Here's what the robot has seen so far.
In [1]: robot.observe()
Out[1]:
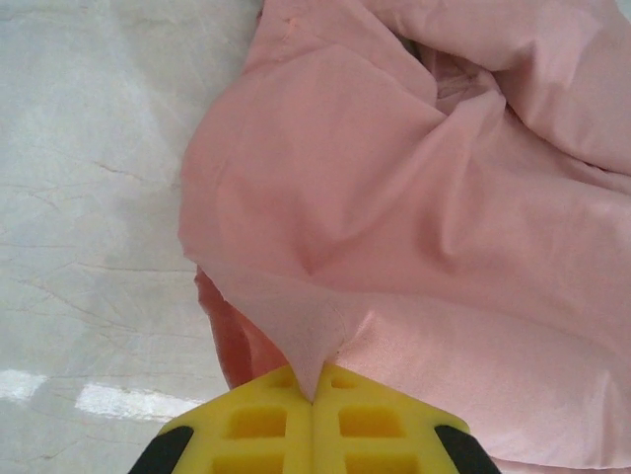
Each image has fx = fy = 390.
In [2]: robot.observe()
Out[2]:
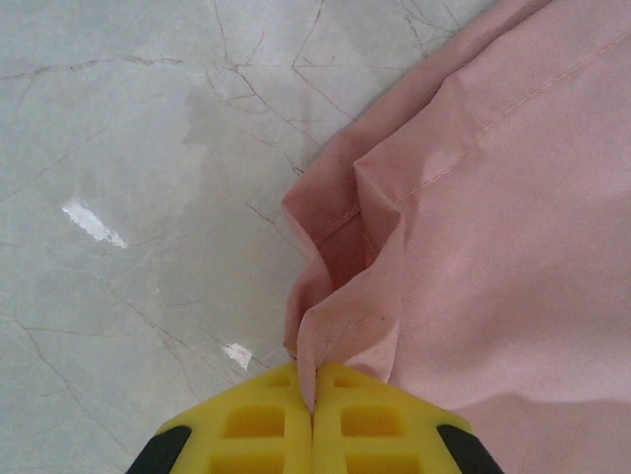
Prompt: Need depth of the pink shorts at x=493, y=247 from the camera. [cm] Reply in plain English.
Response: The camera is 11 cm from the pink shorts at x=493, y=247.

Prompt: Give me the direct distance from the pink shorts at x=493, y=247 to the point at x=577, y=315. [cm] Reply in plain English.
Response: Approximately 4 cm.

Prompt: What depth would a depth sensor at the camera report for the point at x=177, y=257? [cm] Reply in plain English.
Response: 10 cm or so.

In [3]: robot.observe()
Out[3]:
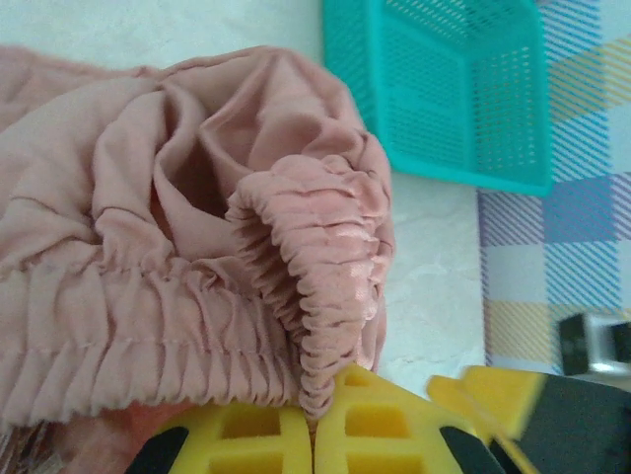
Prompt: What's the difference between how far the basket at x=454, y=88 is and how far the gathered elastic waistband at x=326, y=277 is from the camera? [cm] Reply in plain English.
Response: Approximately 50 cm.

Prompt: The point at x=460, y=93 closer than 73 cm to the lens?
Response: Yes.

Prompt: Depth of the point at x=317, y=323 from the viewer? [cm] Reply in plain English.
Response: Estimated at 7 cm.

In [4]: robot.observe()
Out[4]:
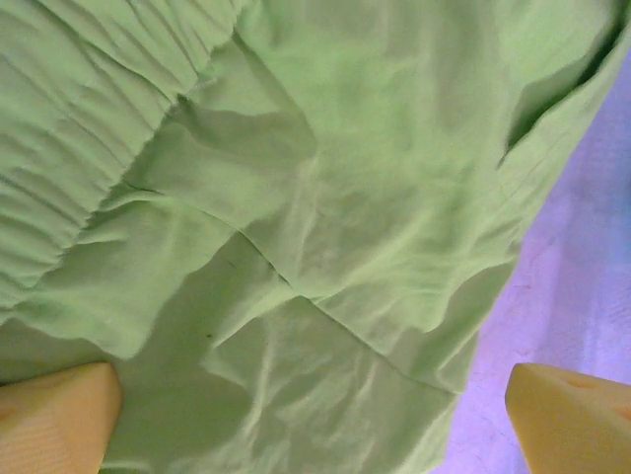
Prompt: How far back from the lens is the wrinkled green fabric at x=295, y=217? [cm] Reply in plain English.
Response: Close to 11 cm.

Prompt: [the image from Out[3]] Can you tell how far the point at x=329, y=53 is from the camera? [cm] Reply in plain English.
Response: The depth is 39 cm.

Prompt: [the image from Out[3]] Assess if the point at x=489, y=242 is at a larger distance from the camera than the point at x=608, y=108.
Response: Yes.

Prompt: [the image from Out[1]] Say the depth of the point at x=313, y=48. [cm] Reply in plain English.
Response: 22 cm from the camera.

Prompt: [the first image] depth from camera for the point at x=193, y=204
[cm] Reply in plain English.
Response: 21 cm.

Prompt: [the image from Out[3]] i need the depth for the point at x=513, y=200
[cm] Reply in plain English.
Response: About 60 cm from the camera.

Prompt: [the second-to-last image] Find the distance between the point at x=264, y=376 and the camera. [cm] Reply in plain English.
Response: 7 cm, roughly.

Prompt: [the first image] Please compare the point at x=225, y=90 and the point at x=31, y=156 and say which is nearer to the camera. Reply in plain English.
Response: That's the point at x=31, y=156.

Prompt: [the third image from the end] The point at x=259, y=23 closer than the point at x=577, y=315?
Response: Yes.

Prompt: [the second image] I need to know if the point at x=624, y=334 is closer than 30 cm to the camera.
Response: Yes.

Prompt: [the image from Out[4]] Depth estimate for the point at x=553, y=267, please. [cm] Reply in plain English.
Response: About 28 cm from the camera.

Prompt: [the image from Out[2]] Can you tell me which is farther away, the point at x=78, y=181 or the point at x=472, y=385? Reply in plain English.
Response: That's the point at x=472, y=385.

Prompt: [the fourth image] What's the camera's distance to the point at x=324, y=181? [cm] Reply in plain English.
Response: The camera is 12 cm from the point at x=324, y=181.

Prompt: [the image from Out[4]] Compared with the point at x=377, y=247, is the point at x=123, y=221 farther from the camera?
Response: No.

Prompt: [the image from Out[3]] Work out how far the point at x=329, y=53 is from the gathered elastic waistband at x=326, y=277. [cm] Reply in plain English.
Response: That's roughly 38 cm.

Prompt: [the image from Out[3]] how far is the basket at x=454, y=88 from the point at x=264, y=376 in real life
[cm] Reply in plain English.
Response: It comes to 60 cm.

